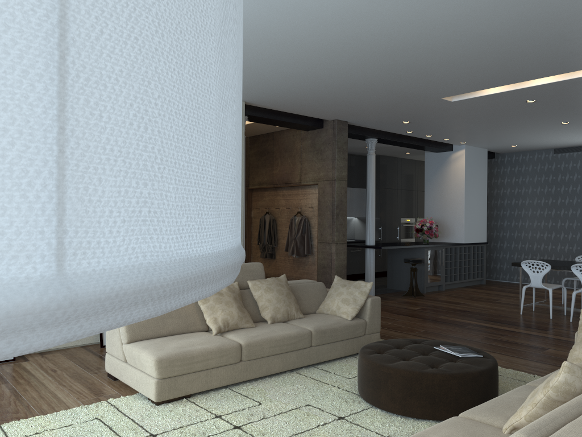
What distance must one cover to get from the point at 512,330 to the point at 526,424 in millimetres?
4548

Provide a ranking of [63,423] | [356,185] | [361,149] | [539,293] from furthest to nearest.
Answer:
[356,185] > [361,149] > [539,293] > [63,423]

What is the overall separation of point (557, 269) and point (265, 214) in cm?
498

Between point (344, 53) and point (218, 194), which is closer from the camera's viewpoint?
point (218, 194)

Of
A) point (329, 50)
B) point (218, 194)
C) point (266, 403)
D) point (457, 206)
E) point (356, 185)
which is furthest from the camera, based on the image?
point (356, 185)

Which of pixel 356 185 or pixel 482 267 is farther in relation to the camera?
pixel 356 185

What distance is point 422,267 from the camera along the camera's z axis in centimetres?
975

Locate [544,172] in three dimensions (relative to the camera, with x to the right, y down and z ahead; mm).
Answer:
(5585, -1019, 11093)

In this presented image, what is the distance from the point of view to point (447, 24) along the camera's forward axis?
4.11 meters

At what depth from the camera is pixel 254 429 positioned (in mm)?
3300

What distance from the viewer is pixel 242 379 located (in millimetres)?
4169

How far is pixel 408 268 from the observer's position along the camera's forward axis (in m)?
9.99

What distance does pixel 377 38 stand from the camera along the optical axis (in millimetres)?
4458

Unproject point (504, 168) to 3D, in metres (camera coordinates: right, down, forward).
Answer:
(4.99, -1.16, 11.79)

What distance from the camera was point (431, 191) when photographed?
11.2m

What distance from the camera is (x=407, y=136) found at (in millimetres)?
9722

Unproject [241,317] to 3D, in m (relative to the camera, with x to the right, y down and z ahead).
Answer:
(-0.45, 0.89, 4.56)

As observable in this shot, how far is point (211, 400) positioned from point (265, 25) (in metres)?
3.02

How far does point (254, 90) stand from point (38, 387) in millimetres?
4020

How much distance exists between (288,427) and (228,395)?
769mm

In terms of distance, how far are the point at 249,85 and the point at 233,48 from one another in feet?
19.7

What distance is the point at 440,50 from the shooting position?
15.6ft

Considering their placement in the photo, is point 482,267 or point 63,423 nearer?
point 63,423
